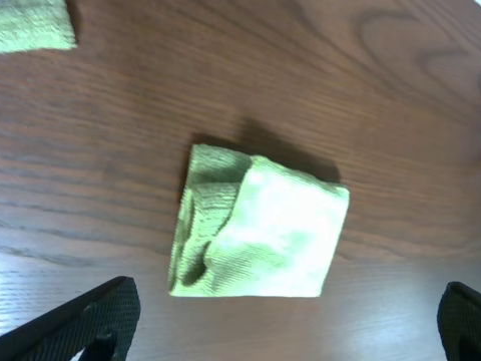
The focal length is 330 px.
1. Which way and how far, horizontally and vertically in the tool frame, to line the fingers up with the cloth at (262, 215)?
1.8cm left / 6.2cm down
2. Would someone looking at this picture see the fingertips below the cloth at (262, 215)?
yes
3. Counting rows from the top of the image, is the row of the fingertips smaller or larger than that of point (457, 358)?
smaller
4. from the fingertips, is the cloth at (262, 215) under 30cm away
yes
